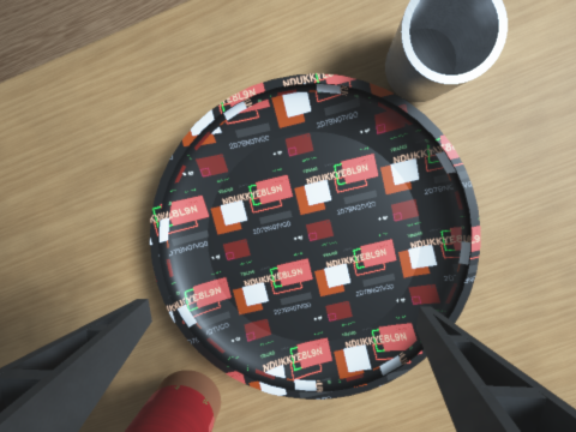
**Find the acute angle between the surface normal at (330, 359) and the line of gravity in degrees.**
21

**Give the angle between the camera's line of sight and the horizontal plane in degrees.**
83

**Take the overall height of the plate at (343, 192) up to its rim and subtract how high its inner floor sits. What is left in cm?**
1.5

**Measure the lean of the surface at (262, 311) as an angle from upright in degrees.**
90

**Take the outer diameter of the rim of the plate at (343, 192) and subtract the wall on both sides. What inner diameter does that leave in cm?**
17.8

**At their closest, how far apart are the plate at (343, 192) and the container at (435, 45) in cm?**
0.6

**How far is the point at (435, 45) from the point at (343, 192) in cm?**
9.7

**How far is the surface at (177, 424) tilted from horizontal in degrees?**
90

